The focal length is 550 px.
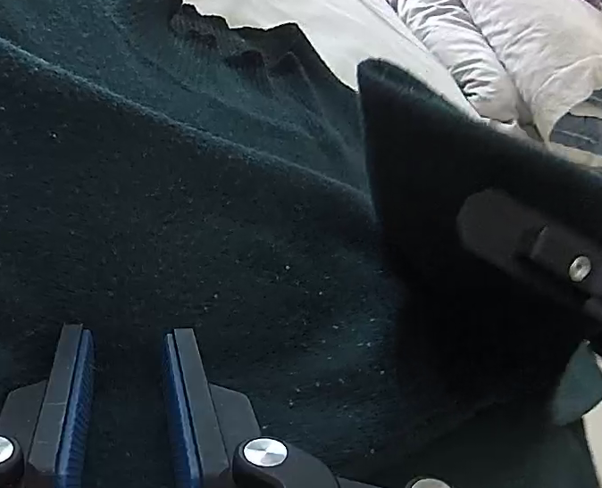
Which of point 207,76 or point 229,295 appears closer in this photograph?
point 229,295

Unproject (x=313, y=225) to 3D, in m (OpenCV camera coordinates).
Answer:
(0.004, -0.006, 0.185)

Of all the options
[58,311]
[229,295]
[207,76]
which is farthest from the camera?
[207,76]

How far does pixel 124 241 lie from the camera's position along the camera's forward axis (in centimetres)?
13.9

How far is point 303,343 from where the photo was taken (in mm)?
158

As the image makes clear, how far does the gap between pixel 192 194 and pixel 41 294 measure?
0.188ft

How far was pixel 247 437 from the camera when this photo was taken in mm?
88

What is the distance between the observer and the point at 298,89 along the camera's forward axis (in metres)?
0.283

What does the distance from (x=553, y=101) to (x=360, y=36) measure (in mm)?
512

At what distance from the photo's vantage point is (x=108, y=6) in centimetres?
20.1

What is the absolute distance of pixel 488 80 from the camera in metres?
0.995

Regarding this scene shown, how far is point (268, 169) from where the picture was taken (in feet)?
0.594

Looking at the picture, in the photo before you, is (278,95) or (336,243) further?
(278,95)

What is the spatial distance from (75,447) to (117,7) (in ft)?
0.621

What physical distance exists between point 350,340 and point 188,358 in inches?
2.80

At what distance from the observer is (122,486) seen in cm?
10.2

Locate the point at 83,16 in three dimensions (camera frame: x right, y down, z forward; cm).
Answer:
(-7.9, -8.8, 18.4)

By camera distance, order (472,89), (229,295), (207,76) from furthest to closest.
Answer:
(472,89) > (207,76) > (229,295)

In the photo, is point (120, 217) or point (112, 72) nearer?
point (120, 217)

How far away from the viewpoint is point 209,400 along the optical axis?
0.096 metres

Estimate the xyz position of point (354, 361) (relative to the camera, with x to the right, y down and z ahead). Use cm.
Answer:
(1.7, 3.5, 16.2)

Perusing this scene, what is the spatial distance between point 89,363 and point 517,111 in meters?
1.042
